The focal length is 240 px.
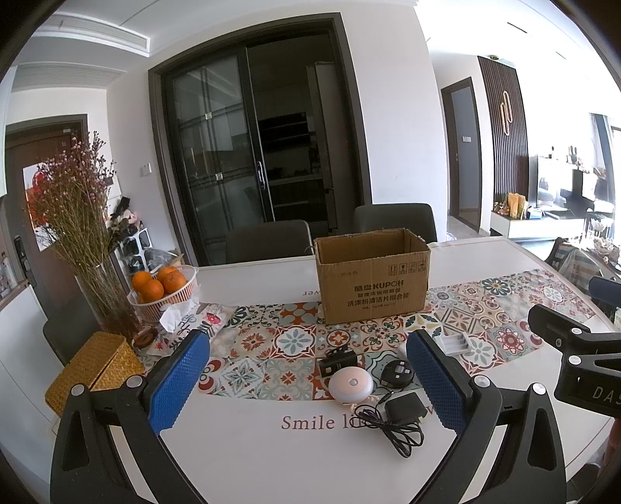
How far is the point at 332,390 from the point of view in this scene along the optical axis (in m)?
0.335

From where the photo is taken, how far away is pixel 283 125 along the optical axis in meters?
3.061

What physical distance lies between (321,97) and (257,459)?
194.8 centimetres

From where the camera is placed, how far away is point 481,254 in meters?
0.671

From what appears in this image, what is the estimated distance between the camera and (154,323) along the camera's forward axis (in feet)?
1.873

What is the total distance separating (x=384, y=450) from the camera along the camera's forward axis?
0.240 m

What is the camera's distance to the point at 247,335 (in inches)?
20.36

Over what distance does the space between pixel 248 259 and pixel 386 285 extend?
634 mm

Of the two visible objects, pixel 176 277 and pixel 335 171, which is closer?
pixel 176 277

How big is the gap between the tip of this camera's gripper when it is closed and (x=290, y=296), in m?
0.518

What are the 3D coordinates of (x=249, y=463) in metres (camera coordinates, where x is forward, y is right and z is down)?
(0.244, -0.083, 0.286)

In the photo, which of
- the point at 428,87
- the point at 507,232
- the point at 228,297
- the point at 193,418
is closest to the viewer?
the point at 193,418

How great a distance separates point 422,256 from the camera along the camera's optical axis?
428mm

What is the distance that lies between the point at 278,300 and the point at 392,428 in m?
0.447

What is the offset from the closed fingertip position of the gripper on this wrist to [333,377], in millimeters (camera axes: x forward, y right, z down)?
(221, 41, 149)

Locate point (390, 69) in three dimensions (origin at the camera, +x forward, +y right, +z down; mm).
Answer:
(1136, 553, -1302)

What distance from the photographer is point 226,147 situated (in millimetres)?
1568

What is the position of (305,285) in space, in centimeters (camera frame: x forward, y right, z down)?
(68.6, -0.8, 6.3)

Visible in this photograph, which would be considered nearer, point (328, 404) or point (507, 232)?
point (328, 404)

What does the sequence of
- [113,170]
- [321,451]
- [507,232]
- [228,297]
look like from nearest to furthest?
[321,451], [228,297], [113,170], [507,232]

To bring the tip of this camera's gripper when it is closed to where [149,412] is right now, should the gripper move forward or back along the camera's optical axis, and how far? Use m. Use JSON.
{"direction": "back", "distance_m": 0.076}

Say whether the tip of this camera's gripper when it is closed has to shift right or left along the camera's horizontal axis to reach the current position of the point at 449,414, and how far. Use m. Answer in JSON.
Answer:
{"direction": "right", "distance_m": 0.050}

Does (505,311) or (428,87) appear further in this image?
(428,87)

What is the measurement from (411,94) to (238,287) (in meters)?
1.603

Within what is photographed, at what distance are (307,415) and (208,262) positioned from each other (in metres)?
1.910

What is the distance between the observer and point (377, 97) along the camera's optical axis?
124.2cm

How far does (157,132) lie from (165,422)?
2.056 m
